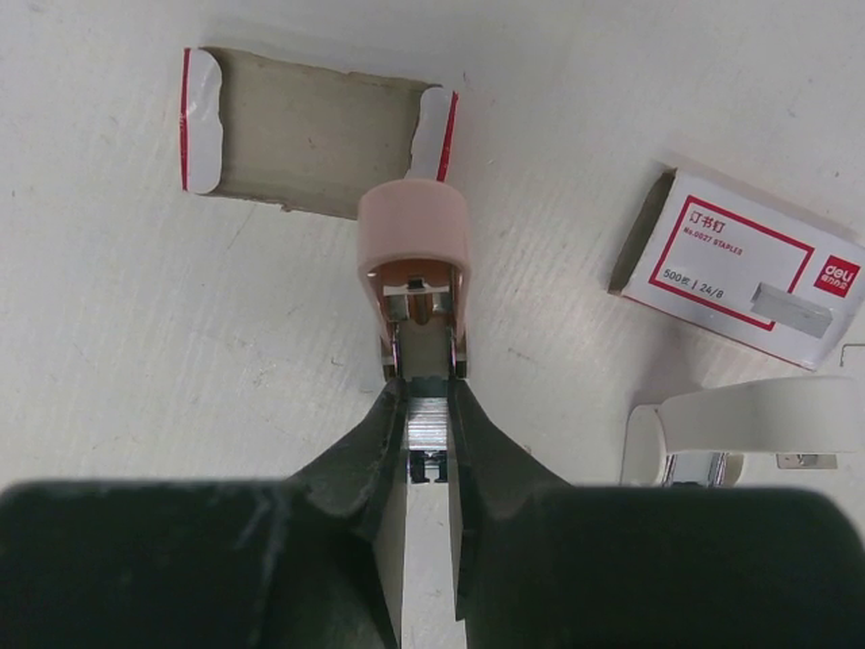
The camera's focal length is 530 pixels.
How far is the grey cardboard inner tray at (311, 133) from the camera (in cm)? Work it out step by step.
Actual size ≈ 5.3 cm
Opposite edges: (222, 123), (408, 155)
Apparent size = sqrt((408 - 222)^2 + (155 - 123)^2) = 189 px
Depth = focal length * actual size / apparent size = 530 * 5.3 / 189 = 14.9 cm
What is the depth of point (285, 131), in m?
0.15
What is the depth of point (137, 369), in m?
0.17
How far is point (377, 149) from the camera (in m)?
0.15
